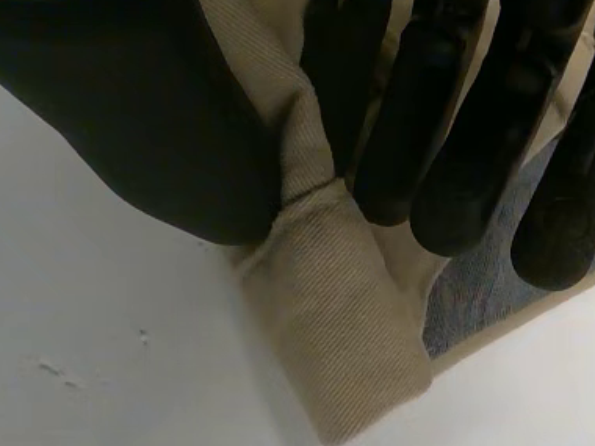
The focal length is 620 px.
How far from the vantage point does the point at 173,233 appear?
0.13 meters

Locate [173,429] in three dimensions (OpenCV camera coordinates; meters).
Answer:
(-0.024, 0.041, 0.121)

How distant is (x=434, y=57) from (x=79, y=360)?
9.3 centimetres

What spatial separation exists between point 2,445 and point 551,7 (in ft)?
0.41

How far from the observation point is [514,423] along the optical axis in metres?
0.15

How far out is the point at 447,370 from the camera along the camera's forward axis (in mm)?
146

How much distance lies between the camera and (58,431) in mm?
114

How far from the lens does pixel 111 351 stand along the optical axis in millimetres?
121

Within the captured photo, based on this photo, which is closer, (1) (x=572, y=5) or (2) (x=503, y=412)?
(1) (x=572, y=5)

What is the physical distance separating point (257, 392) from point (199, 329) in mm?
18

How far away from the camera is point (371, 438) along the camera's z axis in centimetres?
13.4

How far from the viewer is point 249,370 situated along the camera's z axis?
129mm

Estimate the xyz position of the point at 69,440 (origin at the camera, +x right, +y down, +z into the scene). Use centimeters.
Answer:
(-4.2, 4.0, 11.4)

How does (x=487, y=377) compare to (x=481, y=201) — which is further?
(x=487, y=377)

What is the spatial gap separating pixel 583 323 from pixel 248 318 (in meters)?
0.10

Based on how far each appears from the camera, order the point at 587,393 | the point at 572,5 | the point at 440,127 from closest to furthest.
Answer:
the point at 572,5 < the point at 440,127 < the point at 587,393

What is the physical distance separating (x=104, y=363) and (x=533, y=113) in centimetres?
9.6

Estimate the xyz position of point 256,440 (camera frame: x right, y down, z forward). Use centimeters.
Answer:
(-0.8, 4.5, 12.6)

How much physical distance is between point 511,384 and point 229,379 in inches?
2.89

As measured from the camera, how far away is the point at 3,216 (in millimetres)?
121

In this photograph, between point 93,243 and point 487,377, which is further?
point 487,377

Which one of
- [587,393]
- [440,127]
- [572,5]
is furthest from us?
[587,393]

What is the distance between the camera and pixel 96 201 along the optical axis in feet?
0.42
